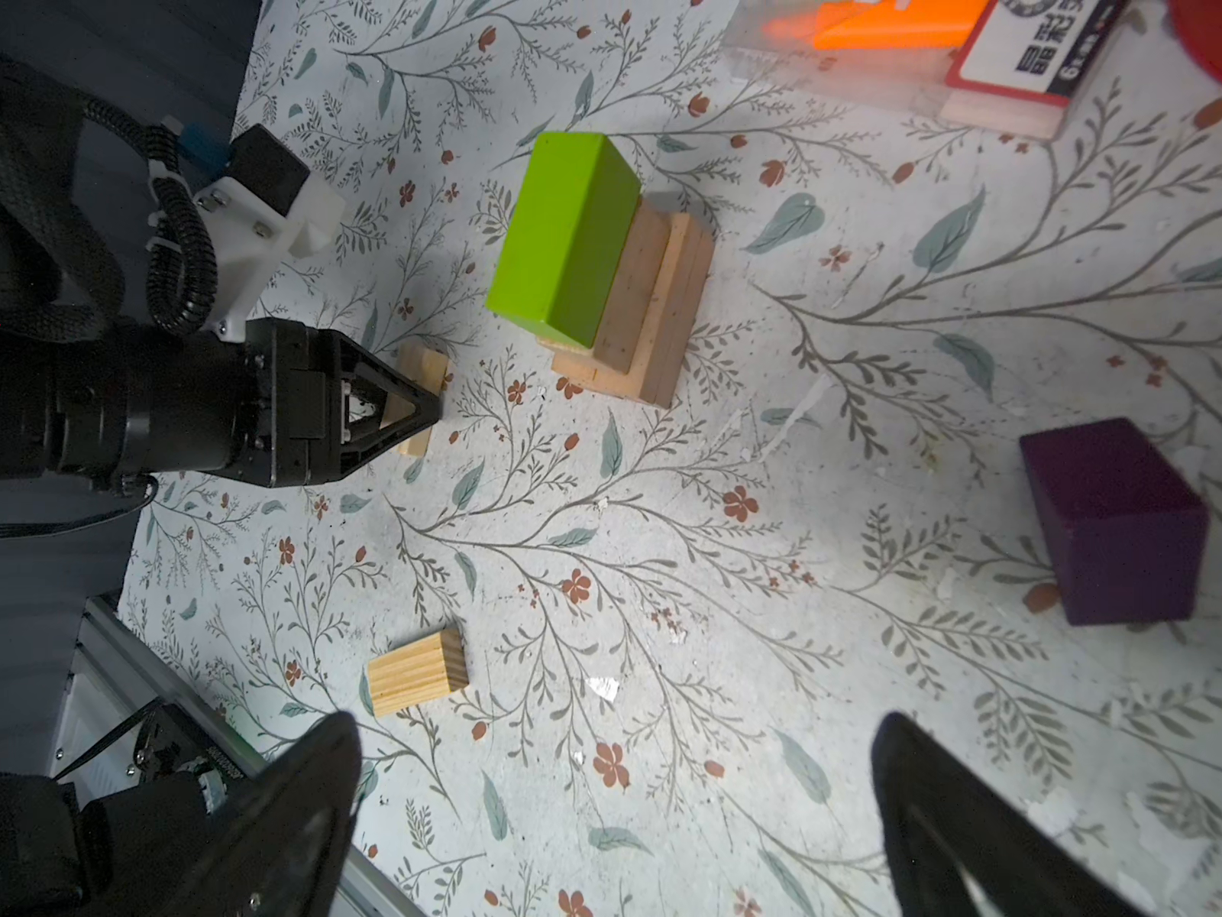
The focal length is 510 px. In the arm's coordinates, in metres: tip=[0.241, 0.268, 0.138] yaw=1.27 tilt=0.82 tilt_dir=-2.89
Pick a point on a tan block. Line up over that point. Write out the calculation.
Tan block: at (417, 673)
Spot straight below the gripper: (770, 643)
Gap right in the image ≈ -0.183 m
Gap up in the image ≈ -0.022 m
Image right, in the arm's axes = (cos(yaw), sin(yaw)) = (cos(1.27), sin(1.27)) = (0.296, 0.955)
Image up, in the arm's axes = (-sin(yaw), cos(yaw)) = (-0.955, 0.296)
Move = gap right × image right + gap up × image up = -0.183 × (0.296, 0.955) + (-0.022) × (-0.955, 0.296) = (-0.033, -0.181) m
New position = tip + move = (0.241, 0.268) + (-0.033, -0.181) = (0.208, 0.087) m
Length of the move = √((-0.033)² + (-0.181)²) = 0.184 m
Lined up already (within 0.02 m)? 0.184 ≥ 0.02, so no
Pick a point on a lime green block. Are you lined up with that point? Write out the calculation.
Lime green block: at (580, 186)
Spot straight below the gripper: (770, 643)
Gap right in the image ≈ -0.029 m
Gap up in the image ≈ 0.142 m
Image right, in the arm's axes = (cos(yaw), sin(yaw)) = (cos(1.27), sin(1.27)) = (0.296, 0.955)
Image up, in the arm's axes = (-sin(yaw), cos(yaw)) = (-0.955, 0.296)
Move = gap right × image right + gap up × image up = -0.029 × (0.296, 0.955) + 0.142 × (-0.955, 0.296) = (-0.144, 0.014) m
New position = tip + move = (0.241, 0.268) + (-0.144, 0.014) = (0.097, 0.282) m
Length of the move = √((-0.144)² + 0.014²) = 0.145 m
Lined up (within 0.02 m)? 0.145 ≥ 0.02, so no
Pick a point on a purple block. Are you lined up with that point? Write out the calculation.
Purple block: at (1125, 520)
Spot straight below the gripper: (770, 643)
Gap right in the image ≈ 0.103 m
Gap up in the image ≈ 0.039 m
Image right, in the arm's axes = (cos(yaw), sin(yaw)) = (cos(1.27), sin(1.27)) = (0.296, 0.955)
Image up, in the arm's axes = (-sin(yaw), cos(yaw)) = (-0.955, 0.296)
Move = gap right × image right + gap up × image up = 0.103 × (0.296, 0.955) + 0.039 × (-0.955, 0.296) = (-0.007, 0.110) m
New position = tip + move = (0.241, 0.268) + (-0.007, 0.110) = (0.234, 0.378) m
Length of the move = √((-0.007)² + 0.110²) = 0.110 m
Lined up (within 0.02 m)? 0.110 ≥ 0.02, so no
